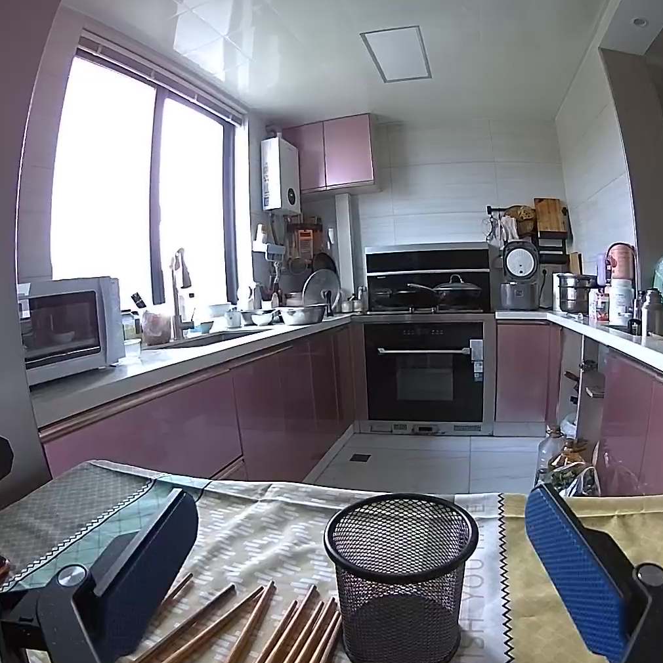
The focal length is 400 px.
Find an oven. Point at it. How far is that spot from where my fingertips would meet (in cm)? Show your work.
Where the fingertips would meet: at (361, 491), depth ≈ 12.9 cm
Oven: at (427, 365), depth ≈ 251.0 cm
Ahead = object depth − fingertip depth = 251.0 − 12.9 = 238.1 cm
Right of the fingertips ≈ 43.2 cm
Down from the fingertips ≈ -12.9 cm
Total distance = √(ahead² + right² + down²) = √(238.1² + 43.2² + (-12.9)²) = 242.3 cm
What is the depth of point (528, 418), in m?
2.412
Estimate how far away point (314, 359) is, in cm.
208.4
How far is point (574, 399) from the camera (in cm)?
178.5
